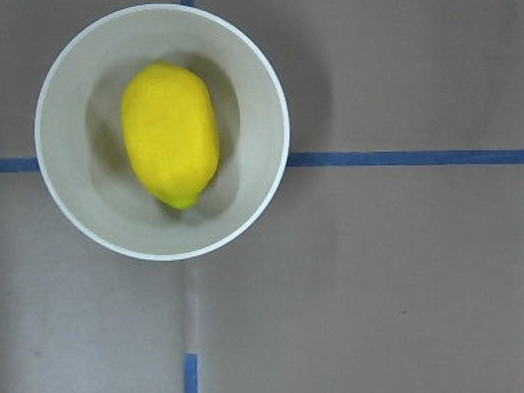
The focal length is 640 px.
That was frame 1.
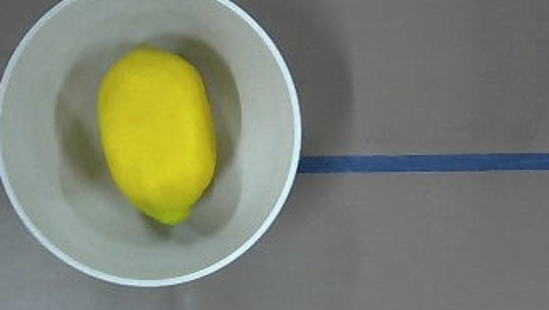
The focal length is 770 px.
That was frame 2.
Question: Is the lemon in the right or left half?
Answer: left

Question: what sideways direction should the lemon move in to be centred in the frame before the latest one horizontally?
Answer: right

